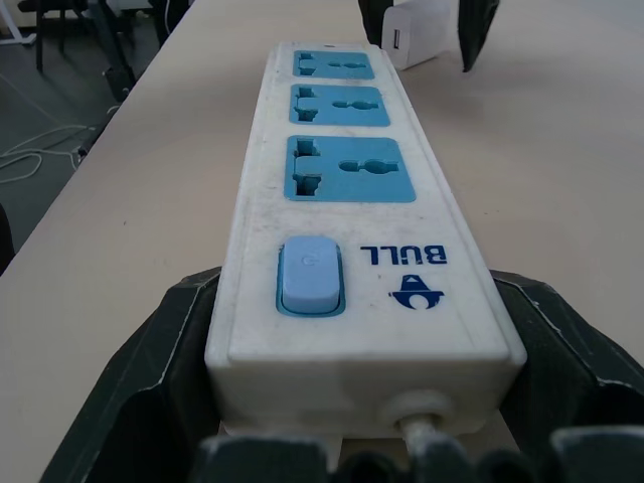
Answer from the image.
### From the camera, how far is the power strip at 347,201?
Roughly 3.5 inches.

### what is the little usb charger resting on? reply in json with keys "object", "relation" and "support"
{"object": "usb charger", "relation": "on", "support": "table"}

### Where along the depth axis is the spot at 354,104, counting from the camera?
Roughly 5.2 inches.

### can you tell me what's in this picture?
a white bull power strip with blue sockets and a blue switch sits between black gripper fingers over a pale table, with a small white usb charger at the far end between two black tips.

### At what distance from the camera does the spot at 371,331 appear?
Roughly 2.6 inches.

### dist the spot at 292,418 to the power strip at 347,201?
Roughly 1.8 inches.

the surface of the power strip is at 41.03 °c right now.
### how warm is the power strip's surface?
41.03 °c

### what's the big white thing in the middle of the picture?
a power strip

